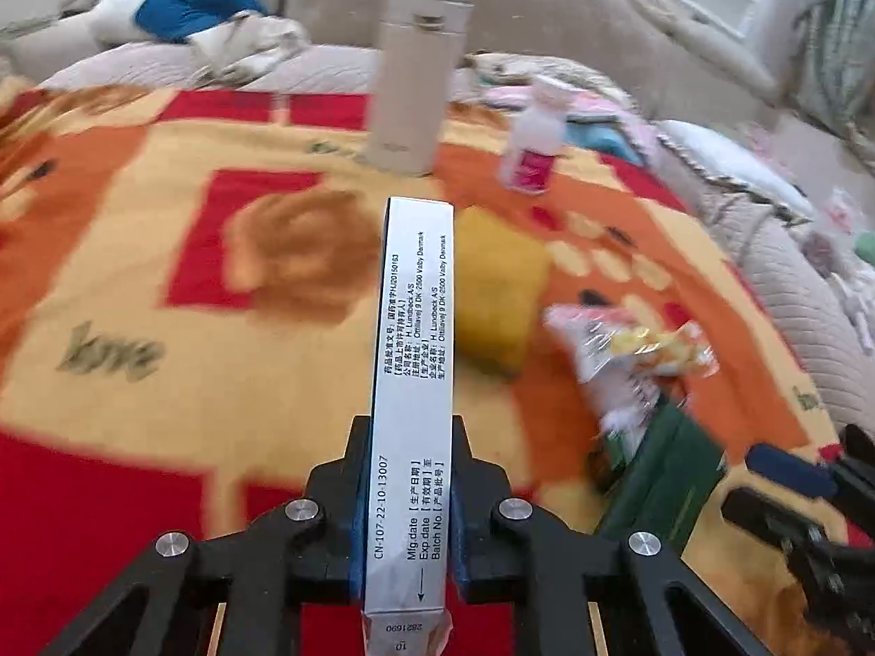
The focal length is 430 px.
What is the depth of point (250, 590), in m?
0.057
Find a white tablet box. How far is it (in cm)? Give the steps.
Location: (412, 403)
Opposite edges: (369, 437), (452, 438)
Size in pixels = sqrt((452 - 369)**2 + (438 - 437)**2) = 83 px
Actual size ~ 1.8 cm
Depth = focal length * actual size / size in pixels = 430 * 1.8 / 83 = 9.3 cm
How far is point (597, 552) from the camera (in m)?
0.068
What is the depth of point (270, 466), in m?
0.154
